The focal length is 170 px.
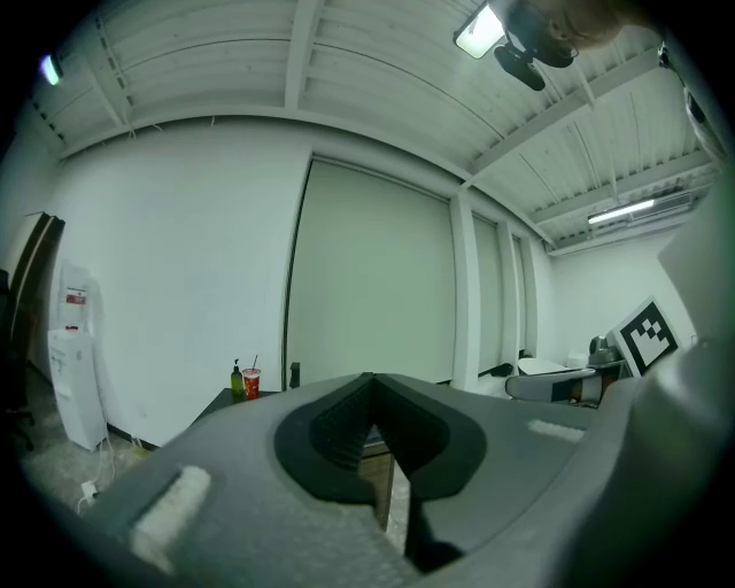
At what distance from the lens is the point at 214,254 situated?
0.793m

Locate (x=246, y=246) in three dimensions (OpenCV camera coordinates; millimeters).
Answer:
(-721, -259, 872)

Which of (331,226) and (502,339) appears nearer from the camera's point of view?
(331,226)

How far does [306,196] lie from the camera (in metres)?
1.186

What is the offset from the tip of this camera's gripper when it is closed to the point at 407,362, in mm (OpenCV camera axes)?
(297, 534, 1227)

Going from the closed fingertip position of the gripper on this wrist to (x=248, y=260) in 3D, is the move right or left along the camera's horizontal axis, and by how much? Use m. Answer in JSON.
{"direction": "left", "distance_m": 0.705}

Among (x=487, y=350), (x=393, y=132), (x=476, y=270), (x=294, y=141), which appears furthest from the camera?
(x=487, y=350)

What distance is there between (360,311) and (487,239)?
78.49 inches

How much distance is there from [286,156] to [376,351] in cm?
160.1

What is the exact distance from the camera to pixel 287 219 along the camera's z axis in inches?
38.67

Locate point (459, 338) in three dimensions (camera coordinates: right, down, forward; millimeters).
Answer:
(854, 453, 1503)

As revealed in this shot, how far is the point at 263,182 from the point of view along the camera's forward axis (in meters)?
0.936

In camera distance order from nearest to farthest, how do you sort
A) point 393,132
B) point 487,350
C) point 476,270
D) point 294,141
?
point 294,141 → point 393,132 → point 476,270 → point 487,350

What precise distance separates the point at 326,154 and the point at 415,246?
1.121m

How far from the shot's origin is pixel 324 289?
1.169 meters

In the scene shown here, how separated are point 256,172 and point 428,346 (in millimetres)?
1891

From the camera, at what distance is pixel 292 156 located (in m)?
1.024

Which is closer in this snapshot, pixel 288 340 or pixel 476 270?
pixel 288 340

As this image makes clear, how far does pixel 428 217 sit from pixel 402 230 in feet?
1.273

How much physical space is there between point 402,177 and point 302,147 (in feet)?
3.109

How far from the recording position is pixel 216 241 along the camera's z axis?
0.803m

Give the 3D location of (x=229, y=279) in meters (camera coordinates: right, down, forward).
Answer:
(-0.791, -0.062, 0.819)

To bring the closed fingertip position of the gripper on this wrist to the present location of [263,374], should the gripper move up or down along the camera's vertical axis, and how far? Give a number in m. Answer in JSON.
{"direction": "down", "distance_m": 0.426}

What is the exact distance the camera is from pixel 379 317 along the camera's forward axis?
1.292 m

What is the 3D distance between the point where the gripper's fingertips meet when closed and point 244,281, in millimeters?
1036

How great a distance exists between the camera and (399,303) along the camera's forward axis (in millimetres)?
1367

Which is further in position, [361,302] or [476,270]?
[476,270]
